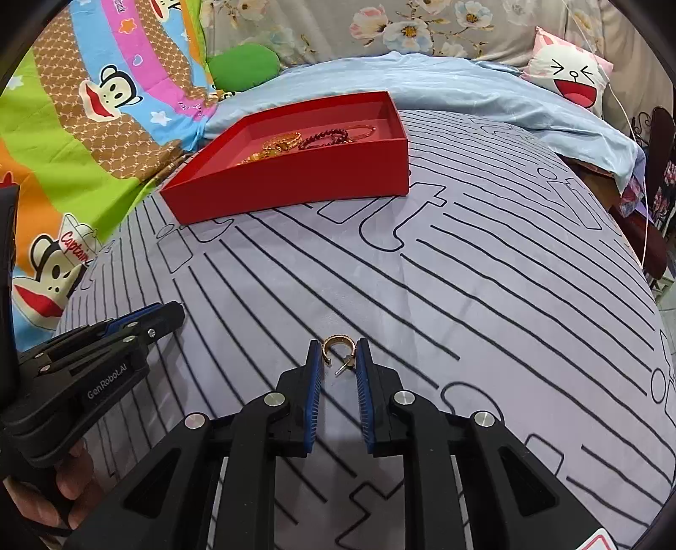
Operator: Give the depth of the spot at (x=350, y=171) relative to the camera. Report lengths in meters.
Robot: 0.189 m, roughly.
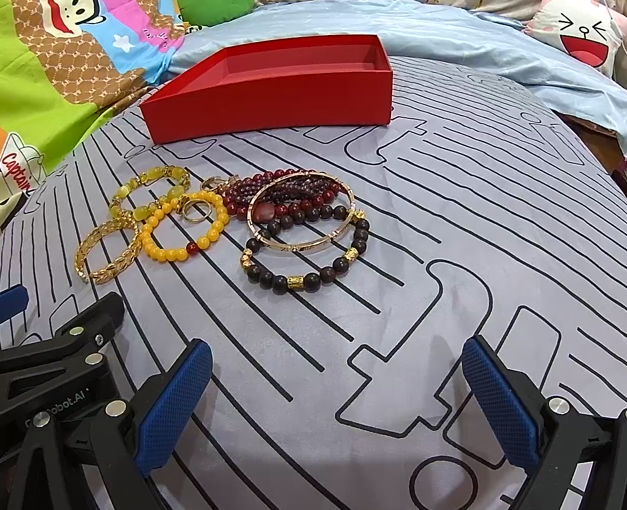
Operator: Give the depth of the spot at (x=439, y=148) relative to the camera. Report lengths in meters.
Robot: 0.222 m, roughly.
